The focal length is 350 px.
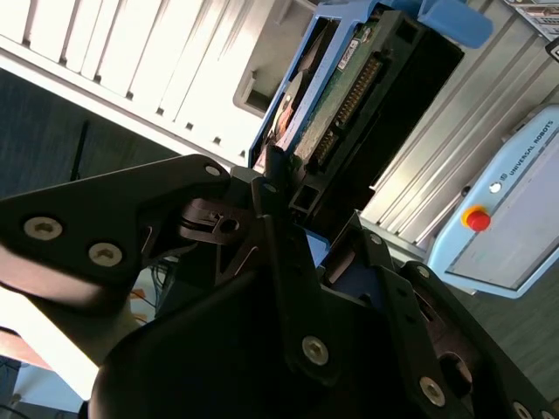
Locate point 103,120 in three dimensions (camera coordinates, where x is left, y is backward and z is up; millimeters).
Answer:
(649, -1270, 322)

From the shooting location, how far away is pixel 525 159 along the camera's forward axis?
0.457m

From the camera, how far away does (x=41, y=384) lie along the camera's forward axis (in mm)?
1642

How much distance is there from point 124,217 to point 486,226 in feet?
1.708

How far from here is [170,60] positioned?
1.346 feet

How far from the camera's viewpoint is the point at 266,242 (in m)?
0.091

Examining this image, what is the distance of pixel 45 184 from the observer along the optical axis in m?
1.390

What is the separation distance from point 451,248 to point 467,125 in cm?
18.4

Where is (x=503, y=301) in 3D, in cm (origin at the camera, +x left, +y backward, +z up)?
(-121.5, -185.1, -50.8)

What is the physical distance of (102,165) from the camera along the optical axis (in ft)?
4.456

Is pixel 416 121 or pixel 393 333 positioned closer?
pixel 393 333

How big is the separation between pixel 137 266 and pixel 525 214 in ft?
1.946

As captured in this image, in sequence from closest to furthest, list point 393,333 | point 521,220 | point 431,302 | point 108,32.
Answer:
point 393,333
point 431,302
point 108,32
point 521,220

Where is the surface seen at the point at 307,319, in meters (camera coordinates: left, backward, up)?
(-0.006, -0.073, -0.024)

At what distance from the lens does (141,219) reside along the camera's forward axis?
8.6 cm

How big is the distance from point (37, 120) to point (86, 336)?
59.34 inches

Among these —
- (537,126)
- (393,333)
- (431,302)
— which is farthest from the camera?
(537,126)

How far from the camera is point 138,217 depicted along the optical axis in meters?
0.083

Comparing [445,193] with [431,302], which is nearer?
[431,302]

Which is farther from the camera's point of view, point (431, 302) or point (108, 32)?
point (108, 32)

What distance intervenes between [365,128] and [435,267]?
1.622ft

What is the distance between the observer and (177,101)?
0.435 meters

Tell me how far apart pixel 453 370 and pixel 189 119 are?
41.8 cm
